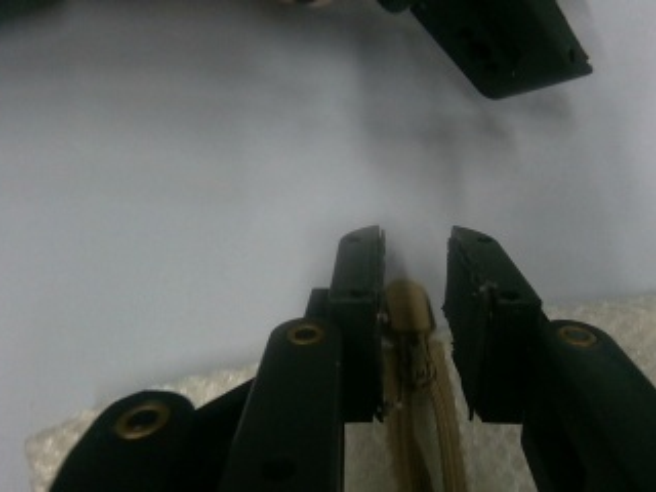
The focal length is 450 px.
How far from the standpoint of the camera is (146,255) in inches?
4.68

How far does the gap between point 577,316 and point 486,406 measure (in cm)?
5.4

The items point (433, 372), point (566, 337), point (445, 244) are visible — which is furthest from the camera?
point (445, 244)

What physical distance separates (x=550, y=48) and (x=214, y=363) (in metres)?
0.101

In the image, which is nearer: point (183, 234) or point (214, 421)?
point (214, 421)

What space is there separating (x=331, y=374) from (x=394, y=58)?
105 millimetres

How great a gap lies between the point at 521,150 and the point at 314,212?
6.1cm

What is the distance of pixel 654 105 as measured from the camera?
0.124 metres

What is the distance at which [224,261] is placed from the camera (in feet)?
0.384

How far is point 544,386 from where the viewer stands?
5.9 centimetres

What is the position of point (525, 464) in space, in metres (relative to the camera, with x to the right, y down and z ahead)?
(0.044, 0.048, 0.094)

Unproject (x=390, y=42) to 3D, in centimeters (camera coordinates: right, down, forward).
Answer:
(1.9, -6.2, 13.4)

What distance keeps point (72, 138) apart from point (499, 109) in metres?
0.122

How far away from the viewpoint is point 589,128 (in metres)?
0.123

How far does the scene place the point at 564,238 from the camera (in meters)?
0.114

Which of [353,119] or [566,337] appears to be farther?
[353,119]

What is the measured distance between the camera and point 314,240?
11.7cm

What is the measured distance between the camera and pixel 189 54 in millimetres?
136

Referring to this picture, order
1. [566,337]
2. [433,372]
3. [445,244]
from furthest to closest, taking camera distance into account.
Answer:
[445,244] → [433,372] → [566,337]

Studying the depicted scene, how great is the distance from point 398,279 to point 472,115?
5.4 centimetres

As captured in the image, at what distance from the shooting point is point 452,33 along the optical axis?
0.087 m

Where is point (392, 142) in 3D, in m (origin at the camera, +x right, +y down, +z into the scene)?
(0.018, -0.029, 0.124)

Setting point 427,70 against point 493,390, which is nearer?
point 493,390
